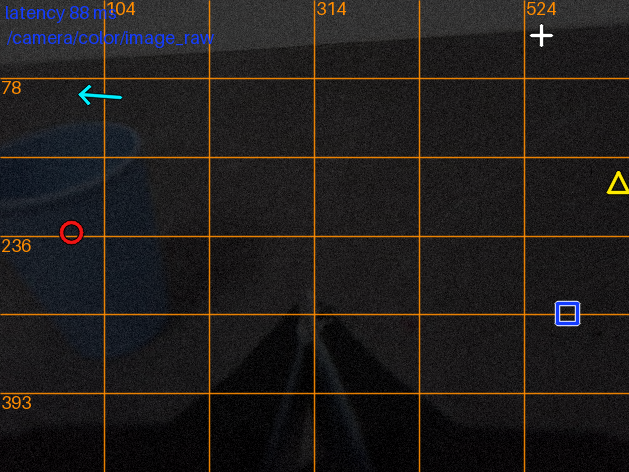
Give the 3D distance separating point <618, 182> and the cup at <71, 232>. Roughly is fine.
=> 34 cm
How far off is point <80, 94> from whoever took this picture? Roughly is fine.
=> 66 cm
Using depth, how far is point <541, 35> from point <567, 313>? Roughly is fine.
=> 46 cm
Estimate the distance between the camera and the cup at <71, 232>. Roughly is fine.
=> 25 cm
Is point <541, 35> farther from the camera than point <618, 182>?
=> Yes
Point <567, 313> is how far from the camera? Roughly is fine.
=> 29 cm
